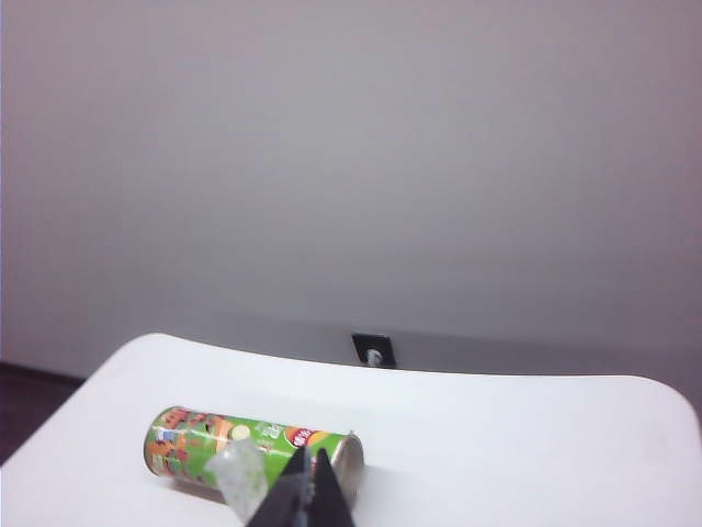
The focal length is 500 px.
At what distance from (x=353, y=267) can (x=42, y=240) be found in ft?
2.867

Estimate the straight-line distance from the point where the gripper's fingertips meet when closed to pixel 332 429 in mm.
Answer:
456

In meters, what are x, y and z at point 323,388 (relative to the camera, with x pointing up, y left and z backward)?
(-0.148, 0.040, -0.584)

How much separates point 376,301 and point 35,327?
3.999 feet

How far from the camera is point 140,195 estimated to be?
1.061 metres

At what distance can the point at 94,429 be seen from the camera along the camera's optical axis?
1.997 ft

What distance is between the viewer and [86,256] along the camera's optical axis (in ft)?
4.141

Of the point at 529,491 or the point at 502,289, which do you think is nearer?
the point at 529,491

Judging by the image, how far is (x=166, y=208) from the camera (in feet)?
3.454

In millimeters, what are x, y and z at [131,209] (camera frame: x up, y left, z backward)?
(115, 495, -1096)

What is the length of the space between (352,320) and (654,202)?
58.7 cm

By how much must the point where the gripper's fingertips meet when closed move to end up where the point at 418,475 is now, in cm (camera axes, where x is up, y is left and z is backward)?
(-16.0, -6.5, -36.6)

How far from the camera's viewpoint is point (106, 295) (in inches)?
52.48

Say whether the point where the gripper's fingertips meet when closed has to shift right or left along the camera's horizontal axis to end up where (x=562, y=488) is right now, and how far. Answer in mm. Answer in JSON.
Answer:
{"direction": "right", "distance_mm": 182}

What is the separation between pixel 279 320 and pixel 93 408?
522mm

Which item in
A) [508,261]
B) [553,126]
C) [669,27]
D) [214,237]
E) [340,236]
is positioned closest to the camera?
[669,27]

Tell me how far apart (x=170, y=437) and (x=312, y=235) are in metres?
0.529

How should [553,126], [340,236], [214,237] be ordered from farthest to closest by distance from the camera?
[214,237], [340,236], [553,126]

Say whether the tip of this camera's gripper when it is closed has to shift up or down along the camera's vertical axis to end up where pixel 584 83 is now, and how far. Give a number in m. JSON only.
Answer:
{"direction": "up", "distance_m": 0.261}

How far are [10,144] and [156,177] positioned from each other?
0.397 meters

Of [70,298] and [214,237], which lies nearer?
[214,237]

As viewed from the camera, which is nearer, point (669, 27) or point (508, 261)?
point (669, 27)

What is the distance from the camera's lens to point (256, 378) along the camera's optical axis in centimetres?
62.5

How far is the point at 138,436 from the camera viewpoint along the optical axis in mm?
584

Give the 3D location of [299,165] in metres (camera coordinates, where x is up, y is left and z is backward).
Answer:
(0.168, 0.100, -0.867)

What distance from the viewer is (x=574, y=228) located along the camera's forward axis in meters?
0.748

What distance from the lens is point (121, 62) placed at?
87.5cm
